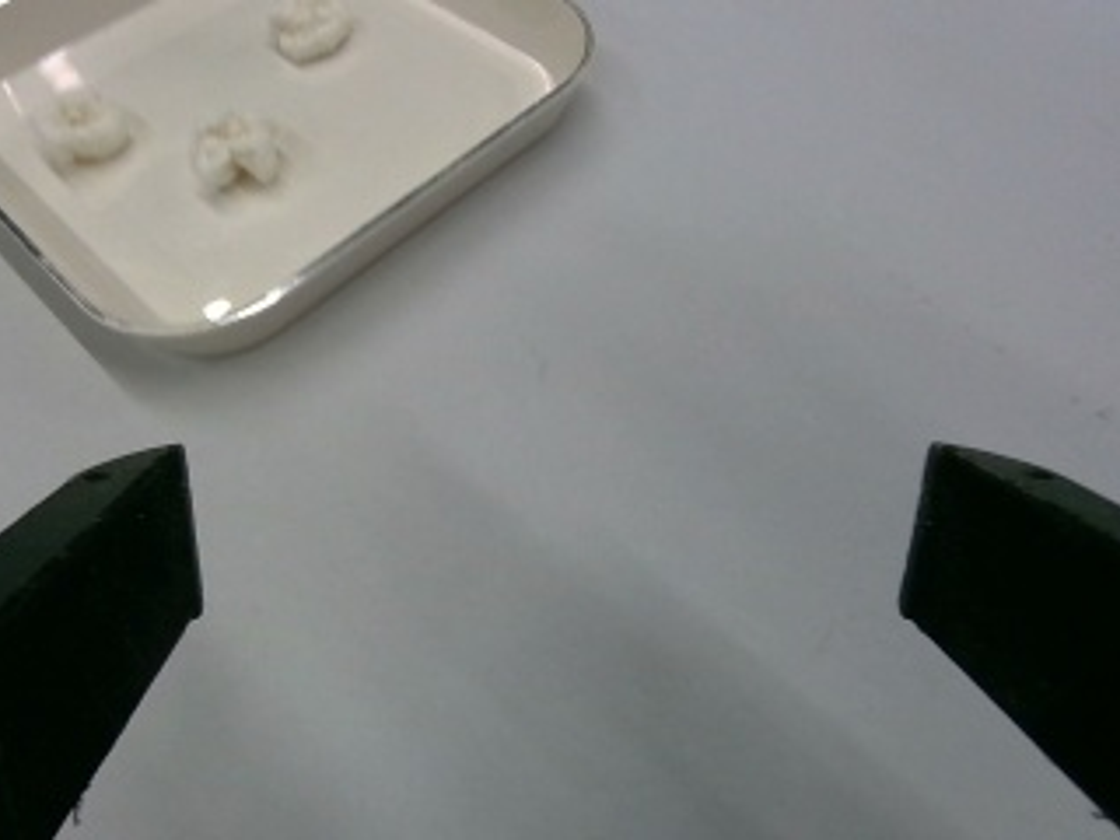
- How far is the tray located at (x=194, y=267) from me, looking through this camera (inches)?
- 7.3 in
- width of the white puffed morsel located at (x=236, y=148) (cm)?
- 2.1 cm
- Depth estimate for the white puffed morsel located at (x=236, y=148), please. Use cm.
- 18.9 cm
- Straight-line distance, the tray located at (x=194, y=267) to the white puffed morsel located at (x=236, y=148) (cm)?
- 3.2 cm
